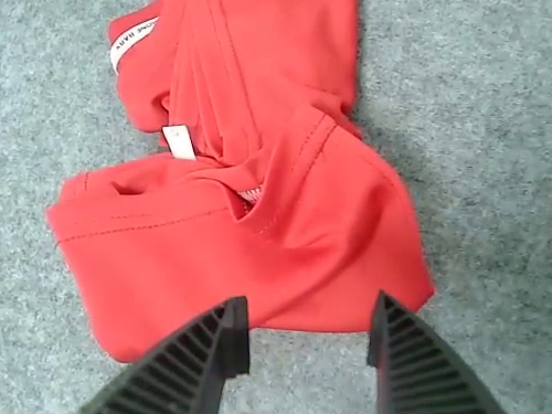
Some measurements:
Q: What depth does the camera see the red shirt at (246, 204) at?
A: roughly 0.206 m
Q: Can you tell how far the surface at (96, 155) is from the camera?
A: roughly 0.278 m
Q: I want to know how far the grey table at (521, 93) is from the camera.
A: roughly 0.237 m
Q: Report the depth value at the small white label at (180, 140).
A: roughly 0.231 m
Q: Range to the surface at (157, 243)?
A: roughly 0.226 m
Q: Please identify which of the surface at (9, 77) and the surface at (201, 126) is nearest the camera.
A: the surface at (201, 126)
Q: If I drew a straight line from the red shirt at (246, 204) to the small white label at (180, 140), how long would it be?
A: roughly 0.050 m
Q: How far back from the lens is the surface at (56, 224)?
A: roughly 0.227 m
